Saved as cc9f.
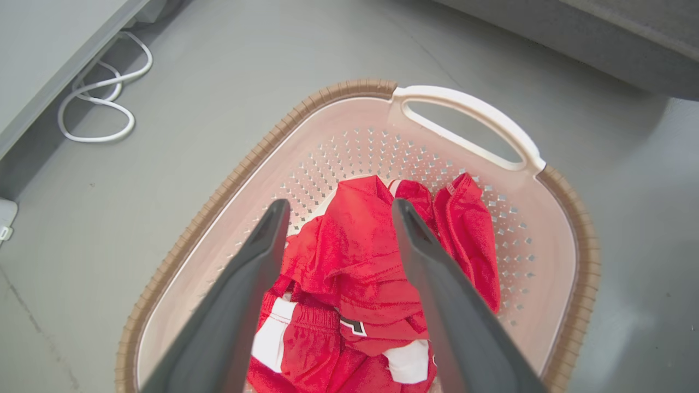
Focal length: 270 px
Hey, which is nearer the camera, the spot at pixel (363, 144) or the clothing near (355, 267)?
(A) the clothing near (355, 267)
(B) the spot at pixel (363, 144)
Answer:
(A) the clothing near (355, 267)
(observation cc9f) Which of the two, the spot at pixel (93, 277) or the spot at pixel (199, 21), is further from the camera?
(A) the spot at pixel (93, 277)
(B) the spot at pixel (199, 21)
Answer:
(B) the spot at pixel (199, 21)
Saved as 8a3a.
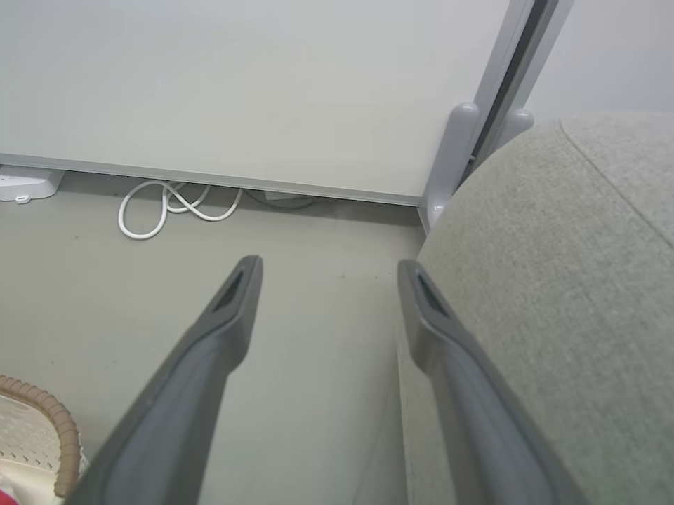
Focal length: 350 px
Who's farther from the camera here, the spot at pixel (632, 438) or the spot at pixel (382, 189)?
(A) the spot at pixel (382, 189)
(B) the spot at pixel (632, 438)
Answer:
(A) the spot at pixel (382, 189)
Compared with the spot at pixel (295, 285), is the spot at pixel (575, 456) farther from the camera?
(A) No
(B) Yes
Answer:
(A) No
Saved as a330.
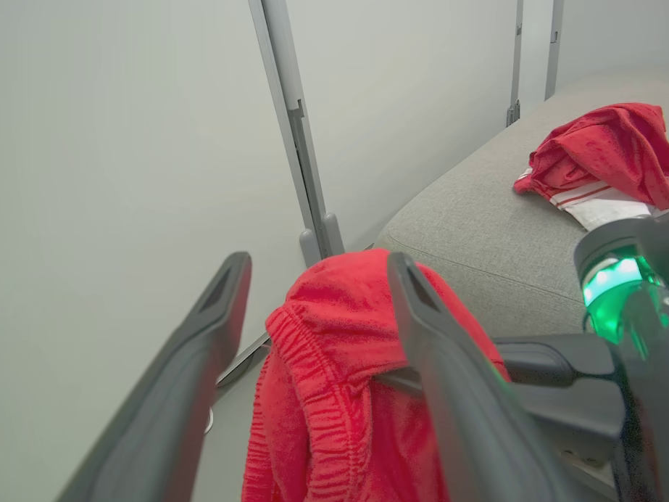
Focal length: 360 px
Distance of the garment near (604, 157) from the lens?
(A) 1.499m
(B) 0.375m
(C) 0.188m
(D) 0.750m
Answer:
(B) 0.375m
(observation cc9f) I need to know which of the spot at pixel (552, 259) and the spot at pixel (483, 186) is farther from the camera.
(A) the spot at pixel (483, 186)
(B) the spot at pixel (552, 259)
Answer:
(A) the spot at pixel (483, 186)
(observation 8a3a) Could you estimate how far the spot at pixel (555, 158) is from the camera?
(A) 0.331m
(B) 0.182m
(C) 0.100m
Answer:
(B) 0.182m
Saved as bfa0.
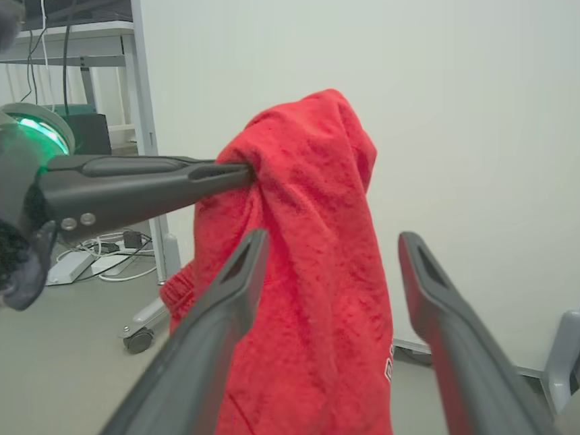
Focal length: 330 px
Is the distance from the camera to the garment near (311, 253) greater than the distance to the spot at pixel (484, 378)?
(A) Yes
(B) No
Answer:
(A) Yes
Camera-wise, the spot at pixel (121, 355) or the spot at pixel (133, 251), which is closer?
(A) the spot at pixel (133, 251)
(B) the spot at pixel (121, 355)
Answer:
(B) the spot at pixel (121, 355)
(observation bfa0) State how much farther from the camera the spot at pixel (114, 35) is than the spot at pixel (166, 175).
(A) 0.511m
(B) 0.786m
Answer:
(B) 0.786m
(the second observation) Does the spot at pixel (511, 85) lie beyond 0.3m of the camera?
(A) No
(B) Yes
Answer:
(B) Yes
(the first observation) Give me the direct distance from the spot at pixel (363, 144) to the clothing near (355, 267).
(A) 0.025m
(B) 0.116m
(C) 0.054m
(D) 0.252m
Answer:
(B) 0.116m
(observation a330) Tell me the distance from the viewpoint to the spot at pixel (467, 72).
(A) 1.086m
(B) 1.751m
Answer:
(A) 1.086m
